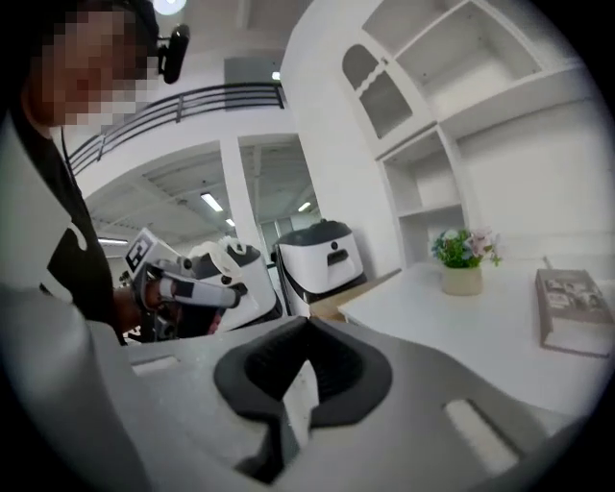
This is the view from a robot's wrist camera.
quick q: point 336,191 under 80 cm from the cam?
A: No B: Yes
A
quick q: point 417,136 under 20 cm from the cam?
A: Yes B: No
B
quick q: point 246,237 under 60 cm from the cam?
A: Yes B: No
B
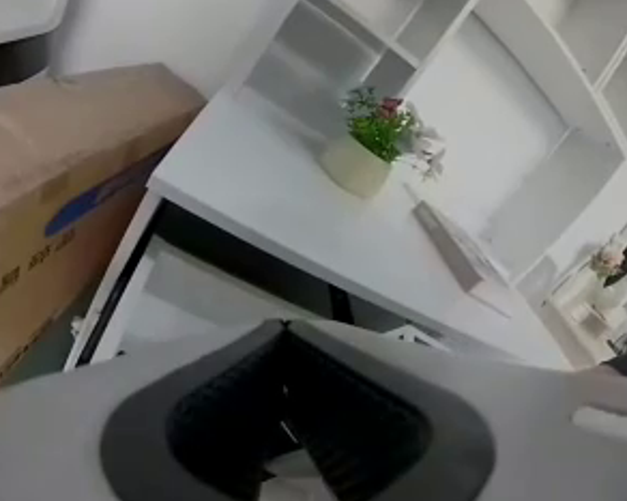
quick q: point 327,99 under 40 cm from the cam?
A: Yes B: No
B
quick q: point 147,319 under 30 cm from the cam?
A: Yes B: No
B
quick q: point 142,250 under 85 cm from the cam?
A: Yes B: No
A
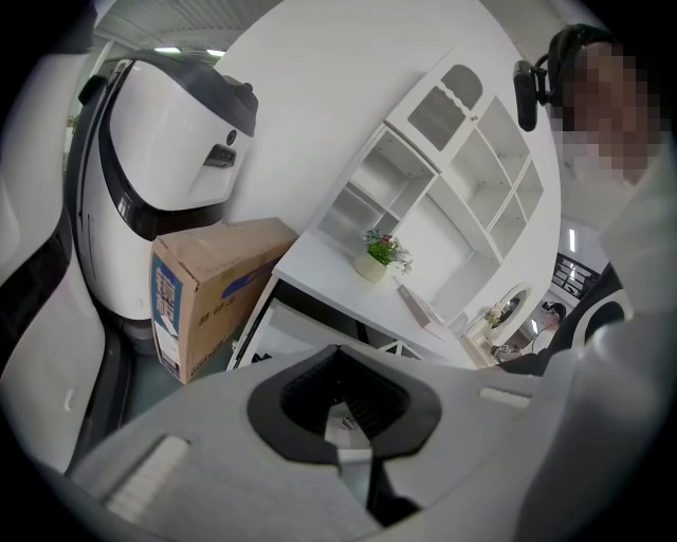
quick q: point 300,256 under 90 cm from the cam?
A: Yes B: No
A
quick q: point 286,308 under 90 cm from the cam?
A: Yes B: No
A
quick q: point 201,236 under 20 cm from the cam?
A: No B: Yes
A
